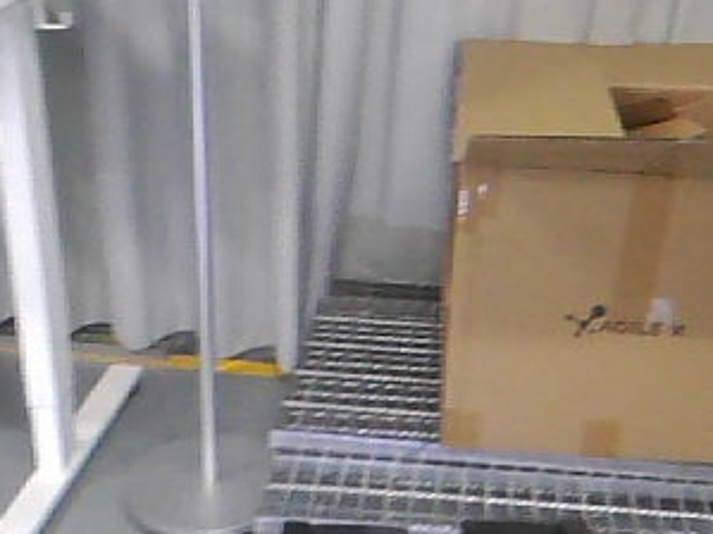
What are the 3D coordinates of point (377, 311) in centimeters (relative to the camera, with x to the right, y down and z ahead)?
(4.0, 8.1, 214.7)

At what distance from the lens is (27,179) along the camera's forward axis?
5.673 ft

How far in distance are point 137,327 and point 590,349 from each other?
1.056m

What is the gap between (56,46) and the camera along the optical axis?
84.25 inches

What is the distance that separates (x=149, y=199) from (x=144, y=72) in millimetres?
244

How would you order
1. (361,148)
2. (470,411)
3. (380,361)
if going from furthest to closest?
(361,148) → (380,361) → (470,411)

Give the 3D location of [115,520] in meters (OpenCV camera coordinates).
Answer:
(-0.379, 0.403, 1.888)

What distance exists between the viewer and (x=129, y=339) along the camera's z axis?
2360 mm

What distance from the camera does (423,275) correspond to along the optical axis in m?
2.304

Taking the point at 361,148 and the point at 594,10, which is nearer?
the point at 594,10

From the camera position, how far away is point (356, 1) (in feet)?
6.768

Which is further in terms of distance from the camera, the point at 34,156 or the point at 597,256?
the point at 34,156

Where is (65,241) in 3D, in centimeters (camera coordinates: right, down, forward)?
(-55.6, -4.7, 231.1)

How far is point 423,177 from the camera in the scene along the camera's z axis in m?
2.233

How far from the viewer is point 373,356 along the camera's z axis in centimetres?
199.6

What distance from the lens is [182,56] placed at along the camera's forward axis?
2.138 m

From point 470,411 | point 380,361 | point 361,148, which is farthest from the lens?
point 361,148

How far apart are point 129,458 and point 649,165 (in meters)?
1.060

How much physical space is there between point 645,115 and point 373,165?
1.806 feet

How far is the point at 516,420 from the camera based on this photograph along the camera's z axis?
65.75 inches

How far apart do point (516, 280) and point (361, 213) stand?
73.2 centimetres

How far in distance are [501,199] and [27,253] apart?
0.718 m

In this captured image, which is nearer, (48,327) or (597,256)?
(597,256)
